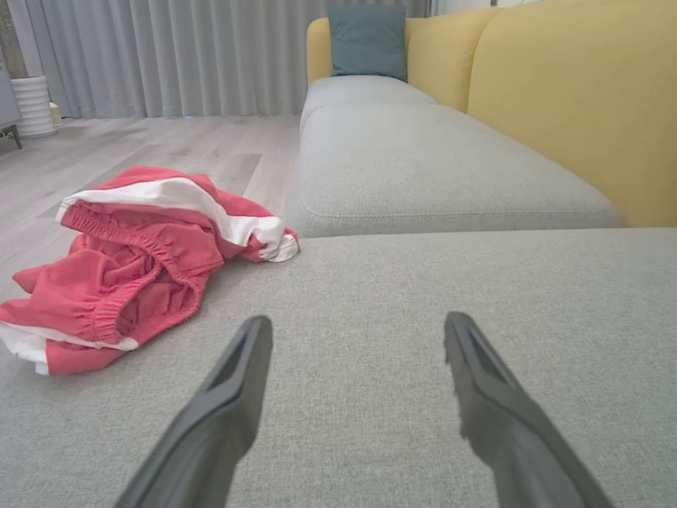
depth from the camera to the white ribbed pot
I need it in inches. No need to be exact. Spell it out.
one hundred six inches

